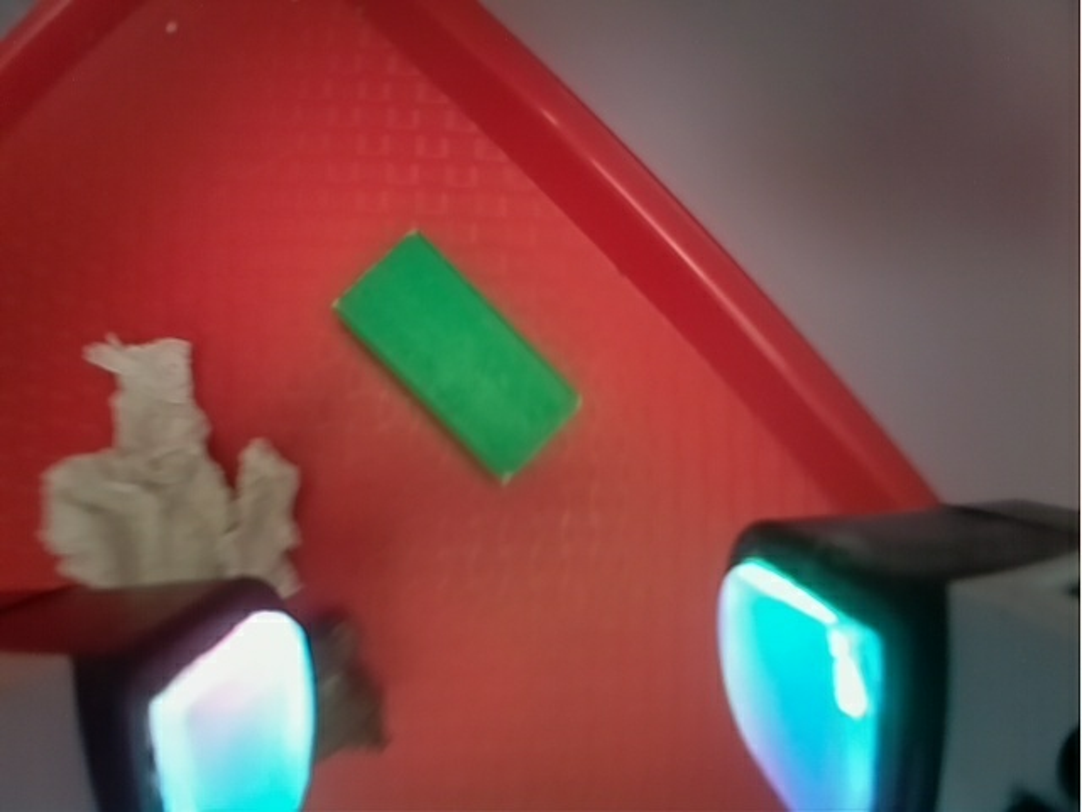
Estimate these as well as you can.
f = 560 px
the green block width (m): 0.030
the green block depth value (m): 0.135
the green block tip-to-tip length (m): 0.061
